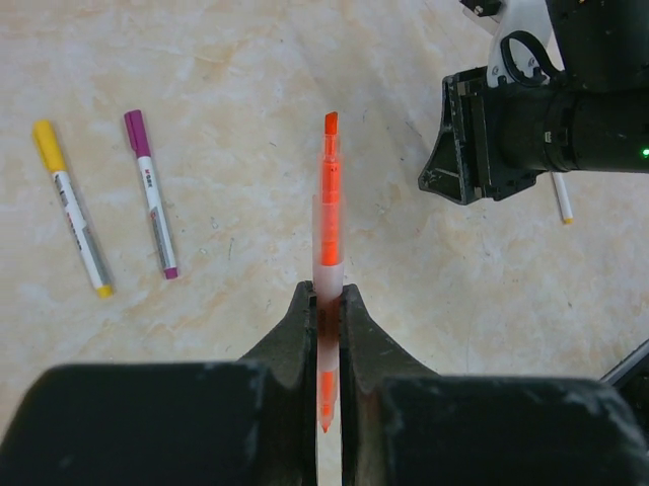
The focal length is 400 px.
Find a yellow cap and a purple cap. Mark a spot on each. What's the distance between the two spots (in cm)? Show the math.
Yellow cap: pixel (44, 132), depth: about 29.2 cm
Purple cap: pixel (134, 120), depth: about 31.5 cm
Gap in the image plane: about 5.9 cm
Depth gap = 31.5 - 29.2 = 2.3 cm
Straight-line distance = sqrt(gap in the image plane^2 + depth gap^2) = sqrt(5.9^2 + 2.3^2) = 6.3 cm
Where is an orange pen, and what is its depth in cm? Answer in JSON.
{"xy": [328, 201], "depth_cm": 10.9}
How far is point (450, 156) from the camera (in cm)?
33.5
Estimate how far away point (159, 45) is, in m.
0.345
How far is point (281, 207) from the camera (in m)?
0.351
